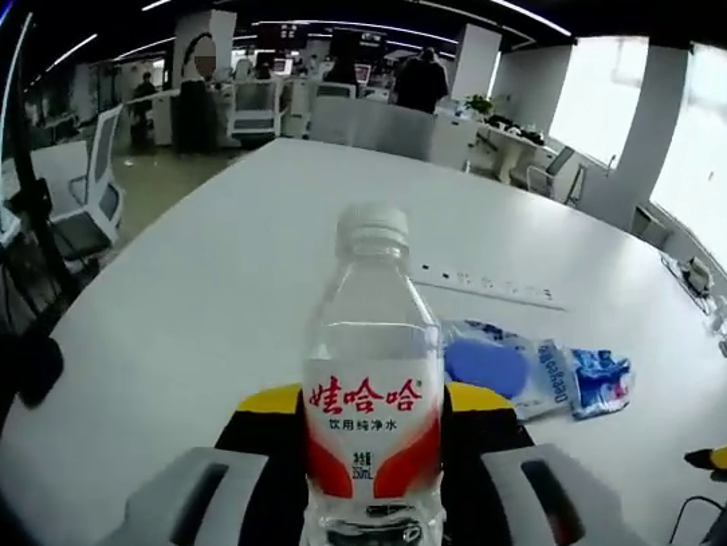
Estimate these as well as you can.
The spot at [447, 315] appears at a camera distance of 0.35 metres.
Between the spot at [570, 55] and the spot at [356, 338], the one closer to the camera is the spot at [356, 338].
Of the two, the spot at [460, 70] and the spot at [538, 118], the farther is the spot at [460, 70].
